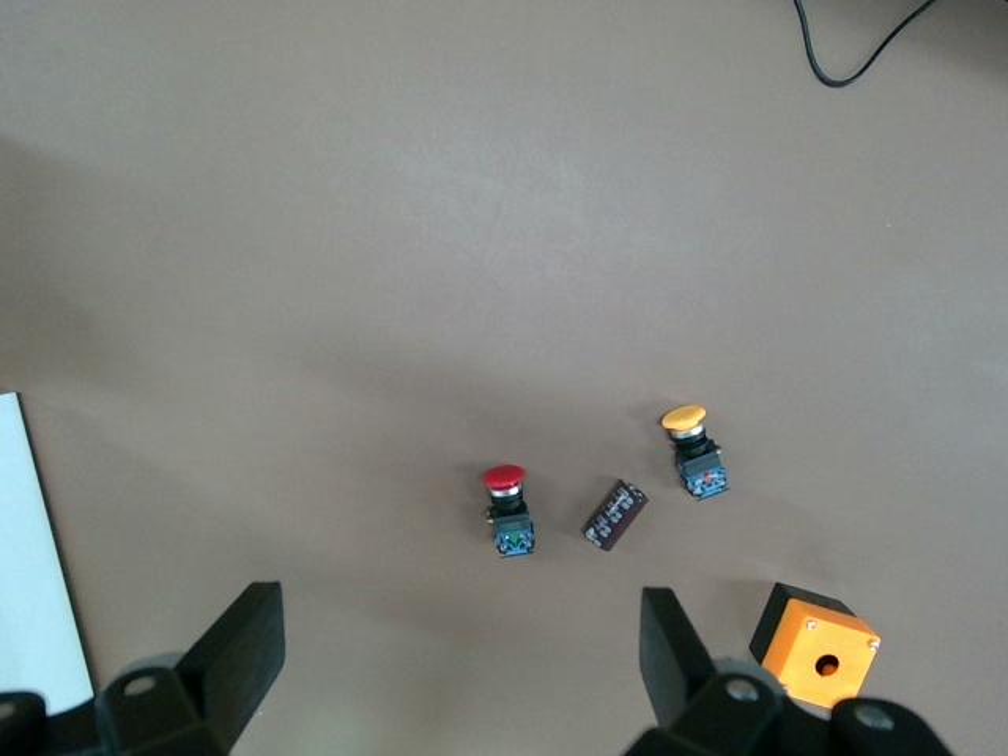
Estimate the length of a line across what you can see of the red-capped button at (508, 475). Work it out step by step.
True size ≈ 3.8 cm
Edge pixels: (484, 480), (525, 473)
Size in the image = √((525 − 484)² + (480 − 473)²) = 42 px
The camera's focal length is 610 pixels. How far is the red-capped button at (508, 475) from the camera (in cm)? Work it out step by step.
Depth = focal length × true size ÷ size in the image = 610 × 3.8 ÷ 42 = 55.2 cm
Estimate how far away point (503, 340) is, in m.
0.55
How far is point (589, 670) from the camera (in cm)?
59.9
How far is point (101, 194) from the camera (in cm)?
53.7
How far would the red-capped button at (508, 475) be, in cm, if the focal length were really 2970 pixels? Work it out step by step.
Depth = focal length × true size ÷ size in the image = 2970 × 3.8 ÷ 42 = 268.7 cm
